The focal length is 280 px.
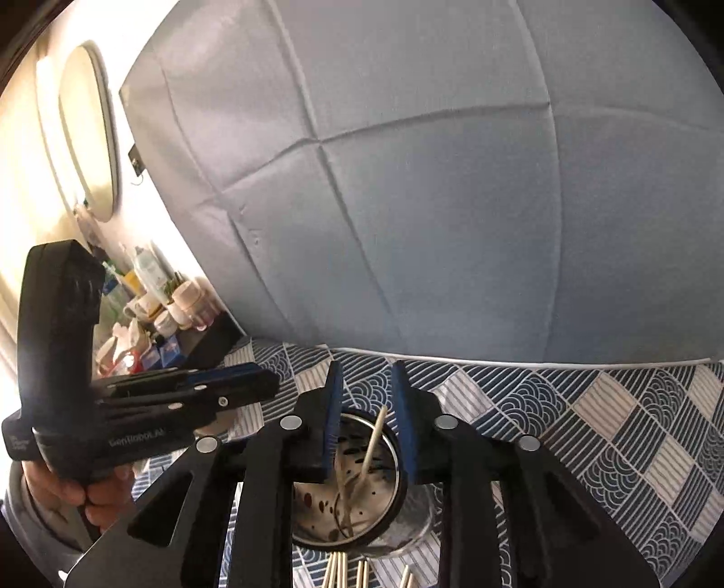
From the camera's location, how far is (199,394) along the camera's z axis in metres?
0.114

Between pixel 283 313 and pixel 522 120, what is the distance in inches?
16.80

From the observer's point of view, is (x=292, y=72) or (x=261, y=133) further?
(x=261, y=133)

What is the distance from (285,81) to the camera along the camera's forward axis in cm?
19.3

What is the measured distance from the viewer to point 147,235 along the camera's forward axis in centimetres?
51.5

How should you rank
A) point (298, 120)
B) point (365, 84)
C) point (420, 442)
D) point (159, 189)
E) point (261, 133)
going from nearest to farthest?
1. point (420, 442)
2. point (365, 84)
3. point (298, 120)
4. point (261, 133)
5. point (159, 189)

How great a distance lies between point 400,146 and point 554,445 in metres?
0.346

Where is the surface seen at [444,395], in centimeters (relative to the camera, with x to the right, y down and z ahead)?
(10.8, 12.3, 33.7)

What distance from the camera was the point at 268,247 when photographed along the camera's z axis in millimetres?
359

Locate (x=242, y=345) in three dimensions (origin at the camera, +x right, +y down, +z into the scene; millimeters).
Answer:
(-258, 97, 561)

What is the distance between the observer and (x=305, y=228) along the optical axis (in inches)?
12.14

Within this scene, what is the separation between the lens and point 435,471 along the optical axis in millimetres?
63

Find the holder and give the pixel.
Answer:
[353, 497]

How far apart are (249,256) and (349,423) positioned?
0.305 m

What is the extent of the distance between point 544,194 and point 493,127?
0.223ft

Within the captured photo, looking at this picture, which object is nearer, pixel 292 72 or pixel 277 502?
pixel 277 502

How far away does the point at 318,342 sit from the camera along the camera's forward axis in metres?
0.474

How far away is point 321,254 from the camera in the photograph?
0.327m
